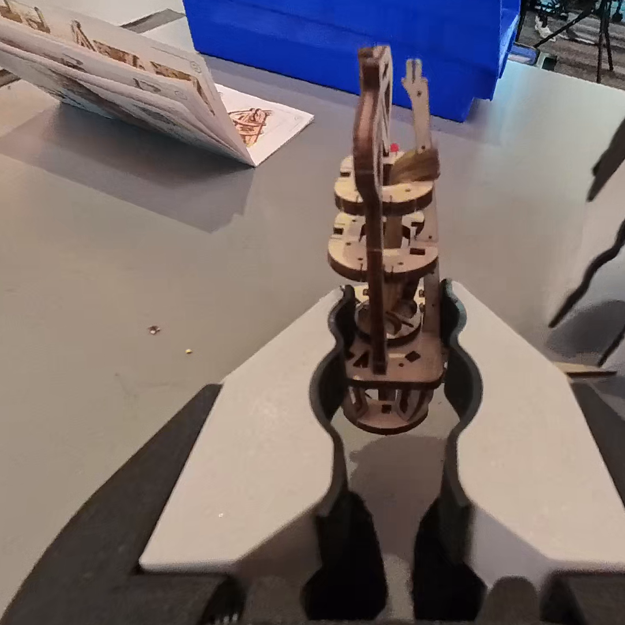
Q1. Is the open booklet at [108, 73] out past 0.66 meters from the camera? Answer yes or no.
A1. no

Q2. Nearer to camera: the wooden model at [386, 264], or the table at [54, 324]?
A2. Comparing how far the wooden model at [386, 264] and the table at [54, 324] are from the camera, the nearer is the wooden model.

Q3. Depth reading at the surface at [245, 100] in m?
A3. The surface at [245, 100] lies at roughly 0.411 meters from the camera.

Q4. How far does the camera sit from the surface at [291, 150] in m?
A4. The image puts the surface at [291, 150] at a depth of 0.365 meters.

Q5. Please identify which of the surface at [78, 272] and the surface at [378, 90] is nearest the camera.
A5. Weighing the surface at [78, 272] against the surface at [378, 90] for camera distance, the nearer is the surface at [378, 90].

